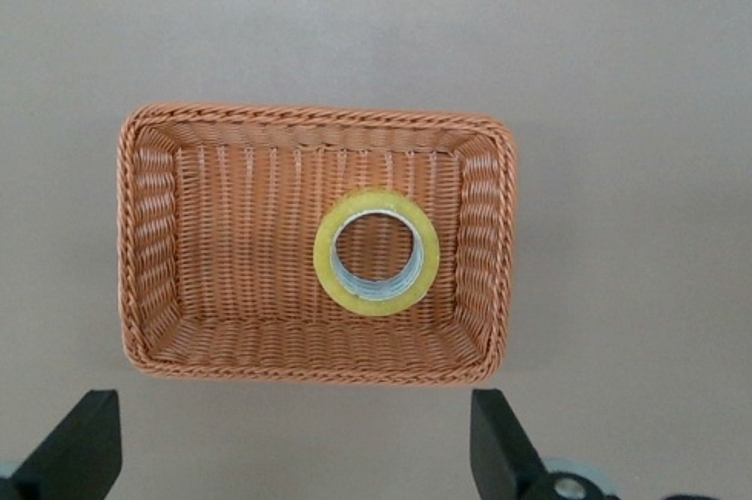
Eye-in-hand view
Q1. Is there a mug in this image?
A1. No.

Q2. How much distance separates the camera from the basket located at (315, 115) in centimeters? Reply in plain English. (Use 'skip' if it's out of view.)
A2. The depth is 50.7 cm.

